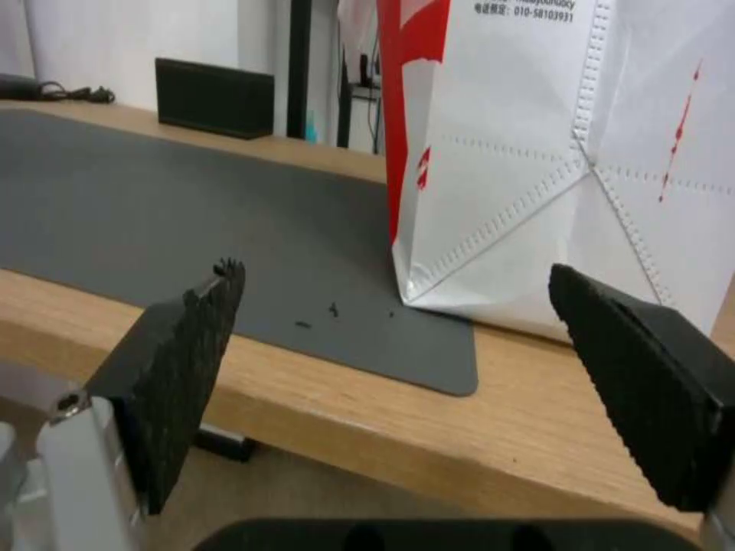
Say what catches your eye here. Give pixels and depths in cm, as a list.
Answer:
- bag [551,152]: 23.3 cm

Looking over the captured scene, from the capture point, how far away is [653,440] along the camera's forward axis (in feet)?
0.268

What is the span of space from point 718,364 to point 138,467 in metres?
0.120

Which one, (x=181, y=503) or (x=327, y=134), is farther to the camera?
(x=327, y=134)

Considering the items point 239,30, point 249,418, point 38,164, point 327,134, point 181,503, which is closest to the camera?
point 249,418

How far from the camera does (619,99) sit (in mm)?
219

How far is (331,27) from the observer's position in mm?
1286

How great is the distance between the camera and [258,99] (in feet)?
2.498

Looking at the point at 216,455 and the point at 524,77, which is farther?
the point at 216,455

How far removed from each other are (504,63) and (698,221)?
0.140 metres

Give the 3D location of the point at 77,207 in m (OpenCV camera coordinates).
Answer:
(-0.277, -0.050, 0.352)

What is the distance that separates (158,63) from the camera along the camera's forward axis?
28.79 inches

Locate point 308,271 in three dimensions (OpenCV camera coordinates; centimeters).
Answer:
(-4.9, -0.3, 30.6)

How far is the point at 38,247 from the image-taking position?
0.282 meters

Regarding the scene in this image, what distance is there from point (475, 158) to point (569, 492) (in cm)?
15.6

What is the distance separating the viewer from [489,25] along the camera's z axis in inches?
9.03

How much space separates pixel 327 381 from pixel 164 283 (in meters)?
0.141

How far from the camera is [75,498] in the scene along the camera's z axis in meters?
0.059
